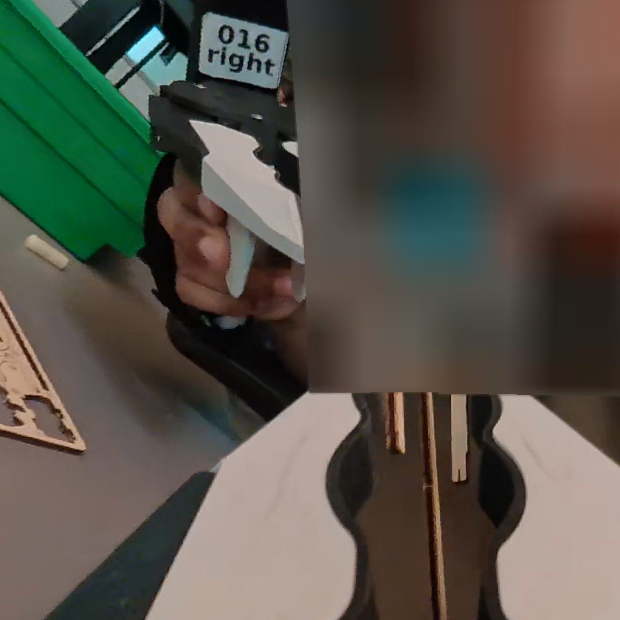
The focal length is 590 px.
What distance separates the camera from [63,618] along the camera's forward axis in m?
0.07

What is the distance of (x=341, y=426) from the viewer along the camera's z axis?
10.6cm

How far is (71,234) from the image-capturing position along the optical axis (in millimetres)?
510

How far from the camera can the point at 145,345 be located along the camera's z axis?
47.3 cm

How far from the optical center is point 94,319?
436 mm

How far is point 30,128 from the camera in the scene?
483 mm

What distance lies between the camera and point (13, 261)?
16.22 inches

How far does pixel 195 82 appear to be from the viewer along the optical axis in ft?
1.14
